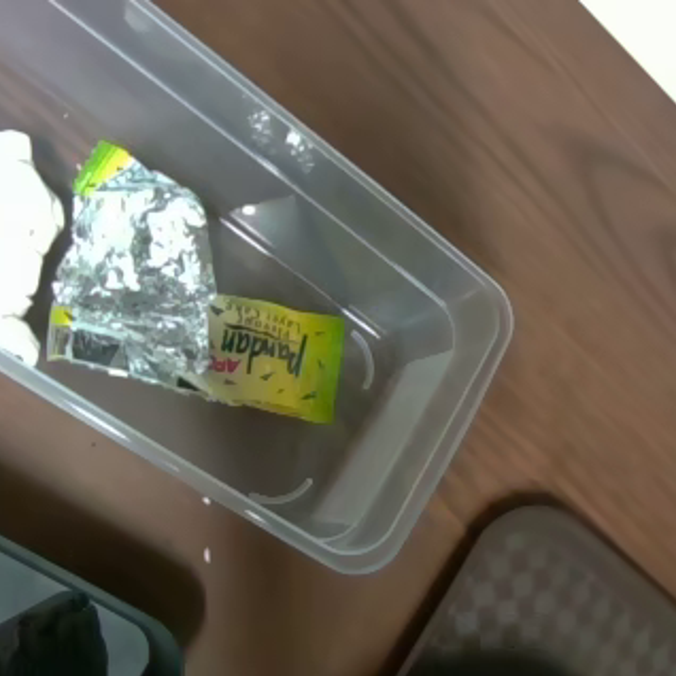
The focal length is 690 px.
Across, is the silver wrapper bigger than 6 inches?
no
